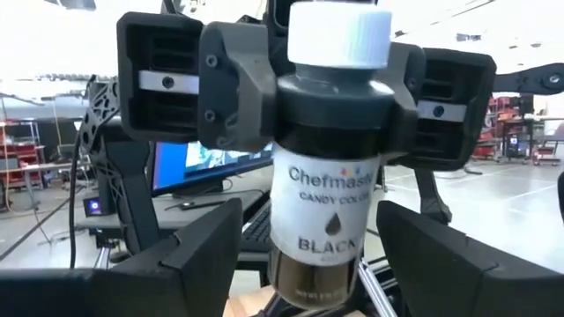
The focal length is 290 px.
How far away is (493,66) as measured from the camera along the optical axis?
144mm

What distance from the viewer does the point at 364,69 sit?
0.076m

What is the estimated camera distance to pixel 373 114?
0.079 metres

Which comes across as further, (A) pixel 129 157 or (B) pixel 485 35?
(B) pixel 485 35

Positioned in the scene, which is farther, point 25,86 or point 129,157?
point 25,86

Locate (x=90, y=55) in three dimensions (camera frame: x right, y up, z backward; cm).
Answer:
(-302.8, 165.5, -440.4)

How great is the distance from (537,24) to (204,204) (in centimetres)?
604.8

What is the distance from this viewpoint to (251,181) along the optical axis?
1.174 meters

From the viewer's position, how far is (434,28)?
4.910 m

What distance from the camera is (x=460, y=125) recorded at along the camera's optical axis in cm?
15.5

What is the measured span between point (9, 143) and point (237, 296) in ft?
16.885

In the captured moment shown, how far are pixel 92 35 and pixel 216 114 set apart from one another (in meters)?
5.463

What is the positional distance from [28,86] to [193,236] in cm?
561.3

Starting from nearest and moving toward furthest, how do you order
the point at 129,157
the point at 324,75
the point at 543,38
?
the point at 324,75
the point at 129,157
the point at 543,38

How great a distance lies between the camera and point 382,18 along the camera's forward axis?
0.235 ft

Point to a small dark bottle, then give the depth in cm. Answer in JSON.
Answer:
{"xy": [325, 211], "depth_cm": 8.6}

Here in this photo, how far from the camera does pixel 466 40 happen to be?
193.60 inches

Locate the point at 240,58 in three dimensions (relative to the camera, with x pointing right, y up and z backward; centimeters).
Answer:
(-1.9, 4.3, -12.0)
